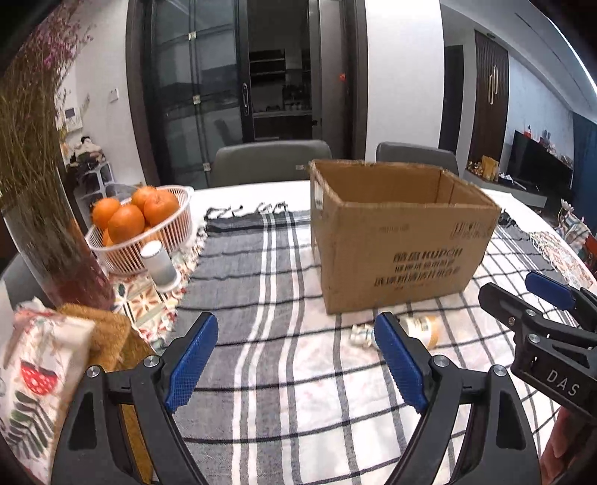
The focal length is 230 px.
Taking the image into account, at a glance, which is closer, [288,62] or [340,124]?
[340,124]

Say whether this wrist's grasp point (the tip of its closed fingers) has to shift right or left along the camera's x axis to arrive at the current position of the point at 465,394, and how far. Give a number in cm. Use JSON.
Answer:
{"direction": "right", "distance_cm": 6.0}

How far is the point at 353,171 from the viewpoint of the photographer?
30.9cm

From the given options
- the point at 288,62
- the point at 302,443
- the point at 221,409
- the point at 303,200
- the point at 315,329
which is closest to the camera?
the point at 302,443

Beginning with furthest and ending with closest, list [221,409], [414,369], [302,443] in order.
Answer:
[221,409]
[302,443]
[414,369]

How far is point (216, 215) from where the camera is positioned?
0.50 m

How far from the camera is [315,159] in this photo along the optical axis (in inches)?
25.01

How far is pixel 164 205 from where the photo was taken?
13.39 inches

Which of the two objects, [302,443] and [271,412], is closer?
[302,443]

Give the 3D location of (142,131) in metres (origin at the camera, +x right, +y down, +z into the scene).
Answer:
(-1.064, -0.851, 1.161)

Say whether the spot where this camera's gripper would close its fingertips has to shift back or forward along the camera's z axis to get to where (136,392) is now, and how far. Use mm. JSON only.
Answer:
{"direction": "back", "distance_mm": 79}

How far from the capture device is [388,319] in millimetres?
100

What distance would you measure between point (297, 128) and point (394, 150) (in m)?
2.67

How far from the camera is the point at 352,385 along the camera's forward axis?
0.21 metres

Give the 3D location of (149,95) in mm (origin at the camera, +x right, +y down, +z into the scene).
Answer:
(-1018, -1095, 1058)

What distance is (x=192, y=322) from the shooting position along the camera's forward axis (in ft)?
0.89

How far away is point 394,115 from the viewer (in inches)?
46.92

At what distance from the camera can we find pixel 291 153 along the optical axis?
632 mm

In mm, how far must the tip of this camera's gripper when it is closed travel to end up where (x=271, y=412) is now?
136

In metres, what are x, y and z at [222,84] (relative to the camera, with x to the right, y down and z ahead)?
(-0.468, -1.074, 1.111)

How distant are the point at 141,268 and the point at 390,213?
40.1 centimetres

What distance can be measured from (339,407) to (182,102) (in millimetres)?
1709

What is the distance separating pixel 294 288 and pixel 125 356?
9.15 inches

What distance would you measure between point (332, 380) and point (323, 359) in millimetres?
27

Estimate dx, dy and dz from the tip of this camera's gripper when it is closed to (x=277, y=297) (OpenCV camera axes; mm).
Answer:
(-25, 25, 177)

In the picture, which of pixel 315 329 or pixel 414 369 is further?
pixel 315 329

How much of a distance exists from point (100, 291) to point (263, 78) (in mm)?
3523
